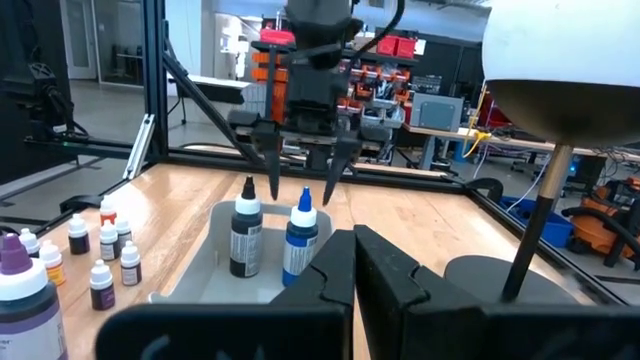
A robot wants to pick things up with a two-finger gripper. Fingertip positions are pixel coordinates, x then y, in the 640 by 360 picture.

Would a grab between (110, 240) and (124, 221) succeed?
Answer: No

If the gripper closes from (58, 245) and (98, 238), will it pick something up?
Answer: Yes

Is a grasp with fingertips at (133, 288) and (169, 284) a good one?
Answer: No

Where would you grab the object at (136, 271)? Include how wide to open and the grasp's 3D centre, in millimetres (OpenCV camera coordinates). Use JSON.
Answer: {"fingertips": [[110, 274], [152, 267]], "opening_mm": 39, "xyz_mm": [-203, 95, 345]}

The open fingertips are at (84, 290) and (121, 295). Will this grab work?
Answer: Yes

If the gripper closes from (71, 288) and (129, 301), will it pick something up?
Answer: Yes

